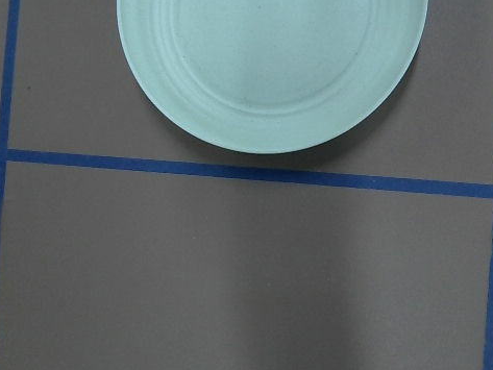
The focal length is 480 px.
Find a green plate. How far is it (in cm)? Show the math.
Location: (271, 20)
Endpoints: (119, 29), (422, 29)
Size in the image = 422 - 119 = 303 px
Actual size ≈ 22.4 cm
Depth = focal length × actual size / size in the image = 480 × 22.4 / 303 = 35.5 cm
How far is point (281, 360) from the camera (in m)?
0.375
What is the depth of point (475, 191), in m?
0.356
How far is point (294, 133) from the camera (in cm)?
35.6
